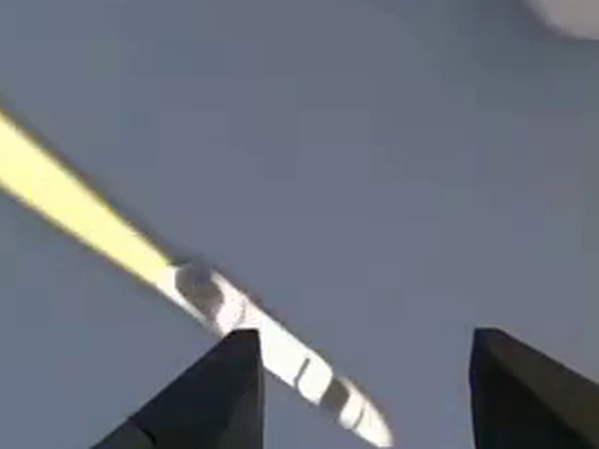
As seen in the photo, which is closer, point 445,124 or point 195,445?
point 195,445

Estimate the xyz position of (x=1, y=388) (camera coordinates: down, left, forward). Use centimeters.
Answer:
(5.8, 10.7, 25.4)

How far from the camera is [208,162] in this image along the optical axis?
246 mm

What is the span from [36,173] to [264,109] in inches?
3.07

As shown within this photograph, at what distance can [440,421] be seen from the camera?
26.6cm

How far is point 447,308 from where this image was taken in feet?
0.85

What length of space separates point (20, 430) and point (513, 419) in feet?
0.71

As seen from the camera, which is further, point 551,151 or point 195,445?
point 551,151

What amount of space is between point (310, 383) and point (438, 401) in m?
0.05

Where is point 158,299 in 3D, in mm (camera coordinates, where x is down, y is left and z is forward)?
(26, 49, 251)

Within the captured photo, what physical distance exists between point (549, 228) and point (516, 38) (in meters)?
0.07

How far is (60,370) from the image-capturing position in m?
0.25

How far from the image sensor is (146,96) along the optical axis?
0.24 meters

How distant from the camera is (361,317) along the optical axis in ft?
0.84

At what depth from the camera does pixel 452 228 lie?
0.25 m

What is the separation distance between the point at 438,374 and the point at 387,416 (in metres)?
0.02

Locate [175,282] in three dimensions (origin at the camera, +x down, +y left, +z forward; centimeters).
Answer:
(2.0, 4.3, 25.0)

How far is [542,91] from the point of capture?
0.25 metres

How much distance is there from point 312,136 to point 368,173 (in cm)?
2.3

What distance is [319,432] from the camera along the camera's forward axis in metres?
0.26
